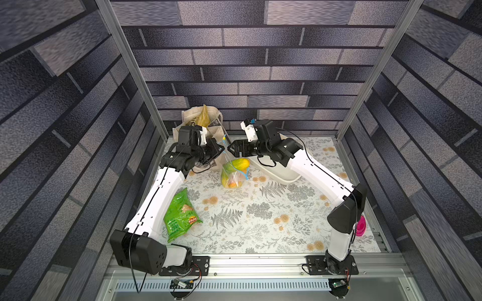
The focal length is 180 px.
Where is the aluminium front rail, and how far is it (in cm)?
(383, 277), 76.3 cm
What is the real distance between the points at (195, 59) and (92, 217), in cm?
79.6
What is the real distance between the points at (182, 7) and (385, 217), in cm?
129.3
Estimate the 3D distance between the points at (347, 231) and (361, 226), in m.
0.35
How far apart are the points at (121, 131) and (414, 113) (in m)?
1.23
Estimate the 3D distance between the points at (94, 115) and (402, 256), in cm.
136.7
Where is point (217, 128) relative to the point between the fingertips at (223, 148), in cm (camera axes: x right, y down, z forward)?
-3.8, -9.5, 9.6
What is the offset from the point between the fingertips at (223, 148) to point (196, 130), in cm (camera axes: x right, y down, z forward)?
-6.8, -5.2, -18.2
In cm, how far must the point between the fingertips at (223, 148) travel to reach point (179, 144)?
22.8
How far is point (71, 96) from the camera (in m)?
0.58
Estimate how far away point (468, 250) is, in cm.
55.1
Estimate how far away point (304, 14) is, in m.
0.76
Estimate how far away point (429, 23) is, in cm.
66.2
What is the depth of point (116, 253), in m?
0.41
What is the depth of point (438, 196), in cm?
63.0
